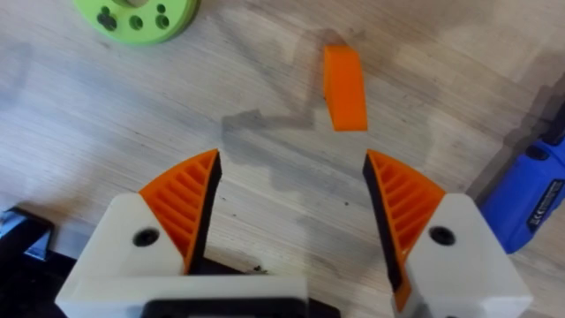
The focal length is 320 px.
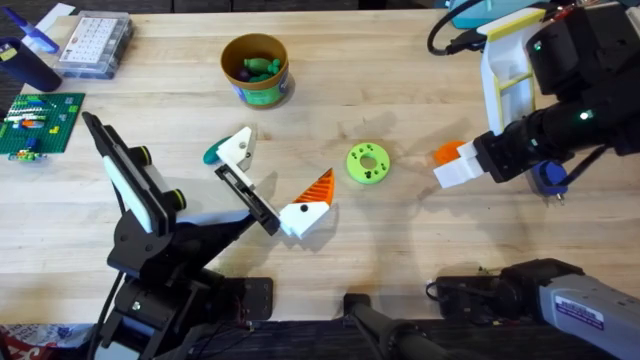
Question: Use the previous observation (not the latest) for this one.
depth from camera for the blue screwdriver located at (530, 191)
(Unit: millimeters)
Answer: 270 mm

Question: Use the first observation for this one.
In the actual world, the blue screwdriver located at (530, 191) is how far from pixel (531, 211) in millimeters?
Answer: 18 mm

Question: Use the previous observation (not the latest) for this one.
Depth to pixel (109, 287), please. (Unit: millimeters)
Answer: 98 mm

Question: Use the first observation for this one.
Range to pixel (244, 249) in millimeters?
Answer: 345 mm

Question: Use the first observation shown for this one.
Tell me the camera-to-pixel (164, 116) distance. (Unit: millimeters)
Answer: 289 mm

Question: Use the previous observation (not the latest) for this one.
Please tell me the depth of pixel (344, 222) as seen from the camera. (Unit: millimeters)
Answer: 328 mm

